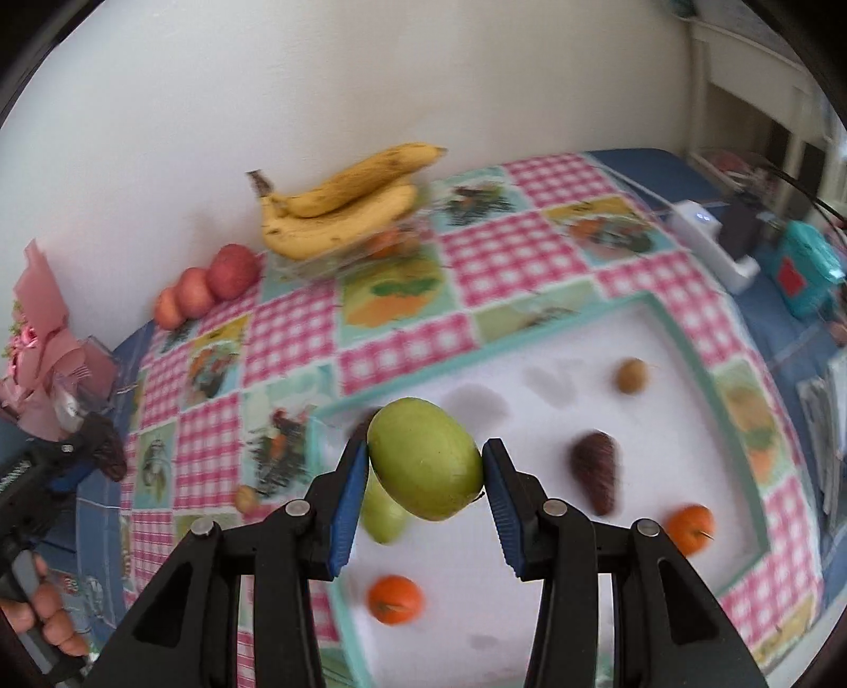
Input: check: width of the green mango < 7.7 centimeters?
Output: yes
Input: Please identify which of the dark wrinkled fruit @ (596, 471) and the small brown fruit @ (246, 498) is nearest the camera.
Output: the dark wrinkled fruit
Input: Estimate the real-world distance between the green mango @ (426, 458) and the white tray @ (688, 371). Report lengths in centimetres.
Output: 21.3 centimeters
